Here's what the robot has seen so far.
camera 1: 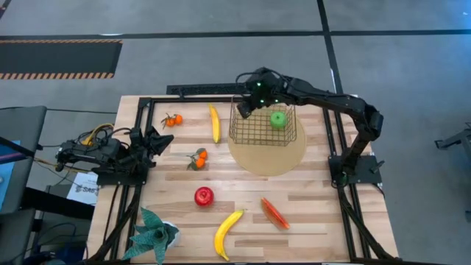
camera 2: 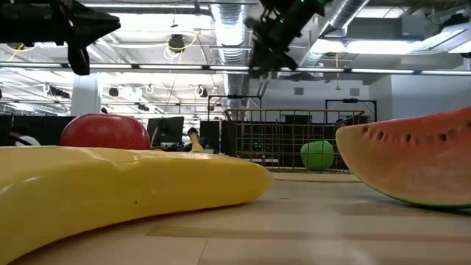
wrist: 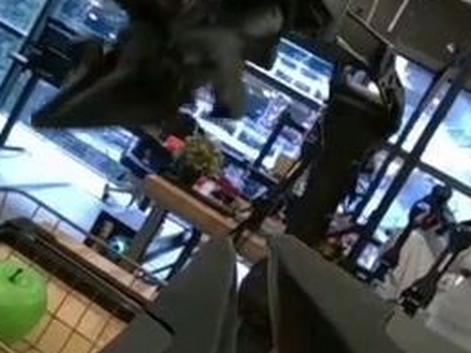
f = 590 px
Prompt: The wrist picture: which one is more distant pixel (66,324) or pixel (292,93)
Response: Pixel (292,93).

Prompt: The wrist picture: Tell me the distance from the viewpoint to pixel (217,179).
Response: Approx. 2.44 meters.

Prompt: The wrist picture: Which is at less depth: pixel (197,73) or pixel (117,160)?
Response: Pixel (197,73).

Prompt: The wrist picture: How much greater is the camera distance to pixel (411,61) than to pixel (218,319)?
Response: Approx. 4.68 meters.

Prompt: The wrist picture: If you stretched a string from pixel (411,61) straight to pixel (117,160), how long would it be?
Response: Approx. 2.48 meters.

